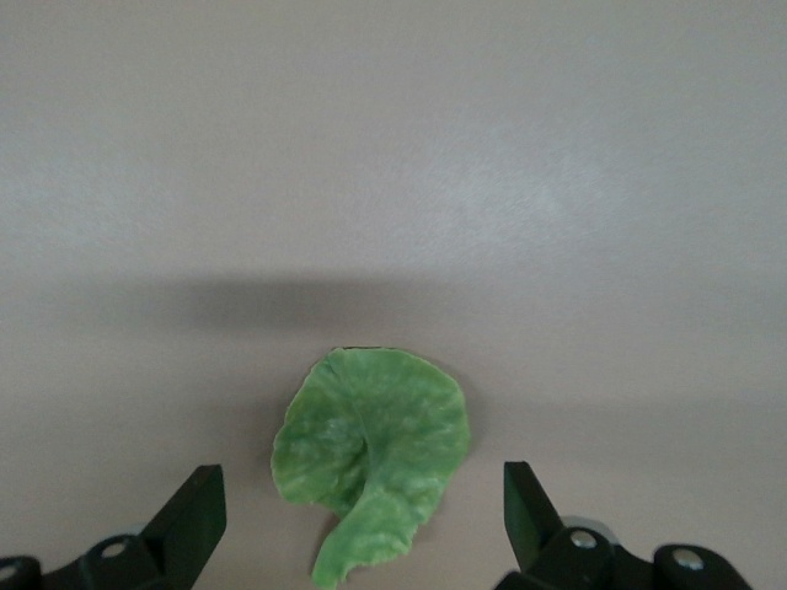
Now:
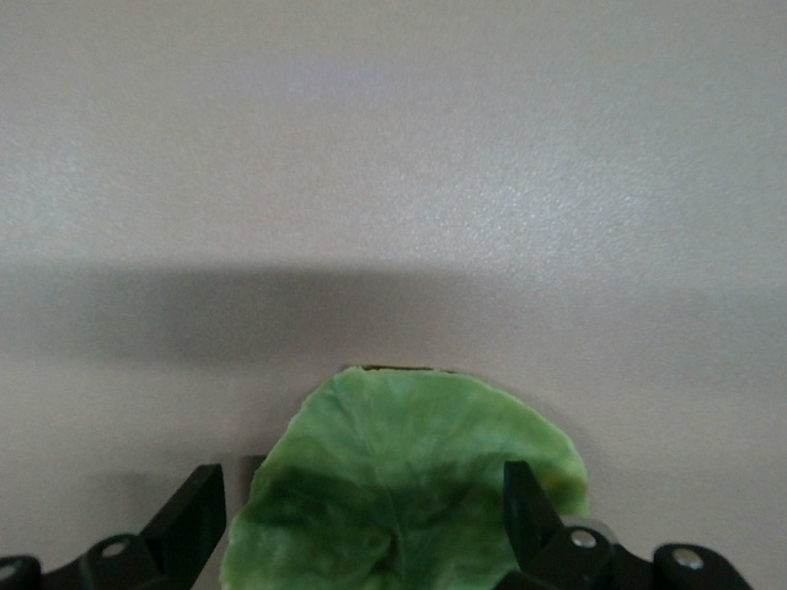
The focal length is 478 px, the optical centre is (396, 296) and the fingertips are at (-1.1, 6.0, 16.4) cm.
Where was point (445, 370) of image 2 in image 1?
[388, 348]
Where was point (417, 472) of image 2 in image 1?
[376, 404]
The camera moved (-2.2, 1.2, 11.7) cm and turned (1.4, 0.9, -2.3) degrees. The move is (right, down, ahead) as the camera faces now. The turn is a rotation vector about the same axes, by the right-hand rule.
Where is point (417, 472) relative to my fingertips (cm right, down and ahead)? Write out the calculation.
Match in image 1: (376, 404)
Lens distortion: small
With the camera's turn undone = (376, 404) rotated by (-1.4, -0.9, 2.3) degrees = (364, 415)
Disparity in y = 415 − 472 = -57 px
Pixels from centre = 415 − 296 = 119 px
Depth = (focal length × move down − pixels from centre × move ahead) ÷ disparity = (478 × 1.2 − 119 × 11.7) ÷ (-57) = (573.6 − 1392.3) ÷ (-57) = -818.7 ÷ (-57) = 14.4 cm
Right of the camera = (x − centre x) × depth ÷ focal length = (417 − 396) × 14.4 ÷ 478 = 0.6 cm
Down from the camera = (y − centre y) × depth ÷ focal length = (472 − 296) × 14.4 ÷ 478 = 5.3 cm
Offset = (right, down, depth) − fingertips = (0.6, 5.3, 14.4) − (-1.1, 6.0, 16.4) = (1.7, -0.7, -2.0) cm
Between the fingers? yes
